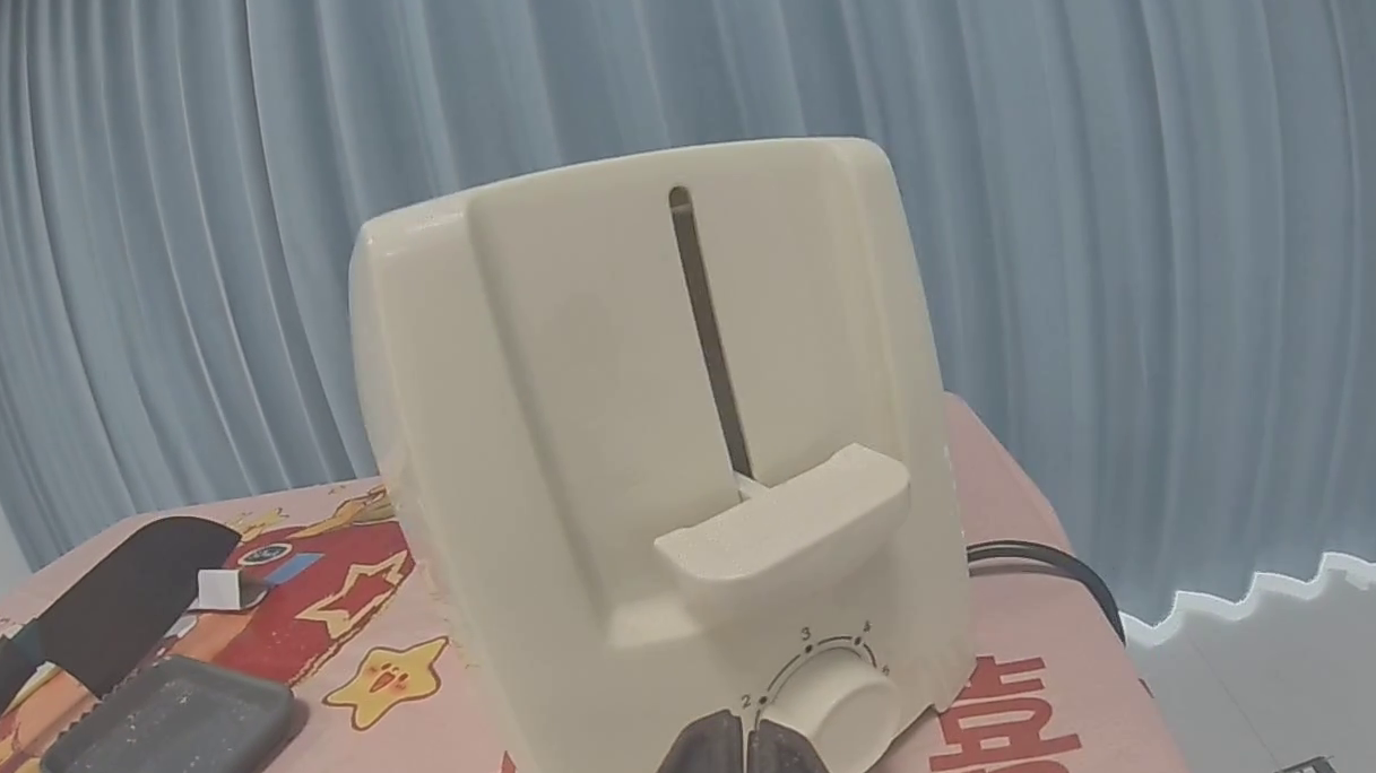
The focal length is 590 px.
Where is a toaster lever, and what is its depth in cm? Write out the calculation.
Pixel: (786, 519)
Edges: (676, 587), (910, 482)
Span in pixels = sqrt((910 - 676)^2 + (587 - 482)^2) = 256 px
Real span ≈ 4.8 cm
Distance from the camera = focal length * real span / span in pixels = 590 * 4.8 / 256 = 11.1 cm
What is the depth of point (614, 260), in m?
0.094
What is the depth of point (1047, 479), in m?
1.015
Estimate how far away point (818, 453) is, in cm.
12.2
